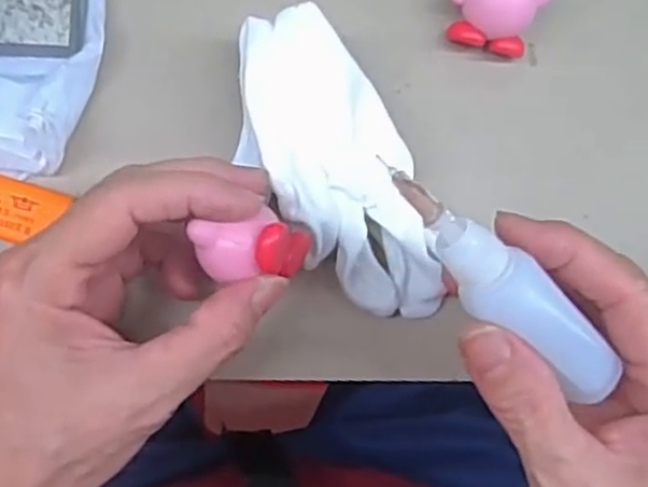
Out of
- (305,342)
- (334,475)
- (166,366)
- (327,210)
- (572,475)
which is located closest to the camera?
(572,475)

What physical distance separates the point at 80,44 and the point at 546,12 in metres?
0.19

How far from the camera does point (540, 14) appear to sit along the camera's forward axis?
1.053ft

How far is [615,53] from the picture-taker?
0.32m

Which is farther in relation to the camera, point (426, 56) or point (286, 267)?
point (426, 56)

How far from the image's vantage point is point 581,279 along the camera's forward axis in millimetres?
221

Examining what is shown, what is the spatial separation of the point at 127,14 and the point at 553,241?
0.19m

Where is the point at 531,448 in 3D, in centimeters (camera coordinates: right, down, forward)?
(5.8, 5.8, 21.8)

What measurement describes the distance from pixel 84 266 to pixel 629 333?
6.27 inches

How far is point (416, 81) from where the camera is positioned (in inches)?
12.50

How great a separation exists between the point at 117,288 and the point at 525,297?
147mm

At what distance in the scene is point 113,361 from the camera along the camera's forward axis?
0.779 ft

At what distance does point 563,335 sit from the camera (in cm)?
21.8

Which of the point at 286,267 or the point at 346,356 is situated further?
the point at 346,356

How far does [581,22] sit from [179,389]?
0.22 metres

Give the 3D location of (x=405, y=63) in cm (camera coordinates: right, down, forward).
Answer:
(3.4, -7.5, 31.8)

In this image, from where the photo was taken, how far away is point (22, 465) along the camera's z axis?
22.9 centimetres

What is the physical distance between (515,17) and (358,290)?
0.408 ft

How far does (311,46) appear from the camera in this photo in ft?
0.91

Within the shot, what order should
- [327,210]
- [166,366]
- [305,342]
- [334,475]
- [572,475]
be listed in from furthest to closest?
[334,475] > [305,342] > [327,210] > [166,366] > [572,475]

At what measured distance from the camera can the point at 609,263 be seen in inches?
8.59

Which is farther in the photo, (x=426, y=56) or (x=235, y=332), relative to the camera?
(x=426, y=56)

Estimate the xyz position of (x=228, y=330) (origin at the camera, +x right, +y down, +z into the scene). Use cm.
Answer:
(-3.0, 2.7, 24.5)
